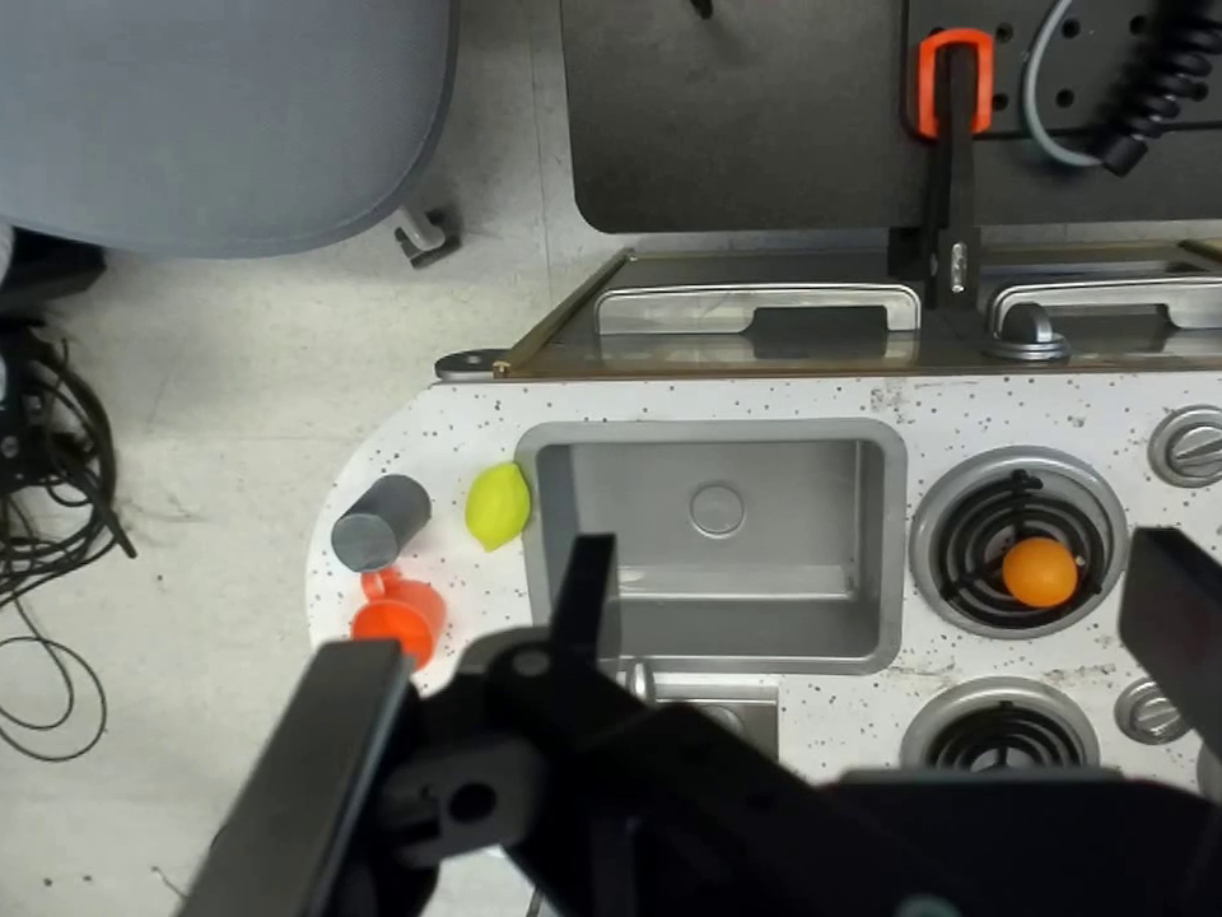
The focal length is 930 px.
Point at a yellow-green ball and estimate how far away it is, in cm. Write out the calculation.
Position in the image: (499, 504)
Edge pixels: (483, 471), (511, 540)
Size in the image = √((511 - 483)² + (540 - 471)²) = 74 px
Actual size ≈ 4.7 cm
Depth = focal length · actual size / size in the image = 930 · 4.7 / 74 = 59.1 cm
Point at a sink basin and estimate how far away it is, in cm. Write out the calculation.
Position in the image: (719, 662)
Edge pixels: (523, 546), (905, 546)
Size in the image = 905 - 523 = 382 px
Actual size ≈ 25.3 cm
Depth = focal length · actual size / size in the image = 930 · 25.3 / 382 = 61.6 cm
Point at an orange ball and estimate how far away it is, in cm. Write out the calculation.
Position in the image: (1040, 573)
Edge pixels: (1002, 573), (1078, 573)
Size in the image = 1078 - 1002 = 76 px
Actual size ≈ 4.7 cm
Depth = focal length · actual size / size in the image = 930 · 4.7 / 76 = 57.5 cm
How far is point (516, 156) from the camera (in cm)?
108.6
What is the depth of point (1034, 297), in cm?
67.8
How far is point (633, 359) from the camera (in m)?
0.63
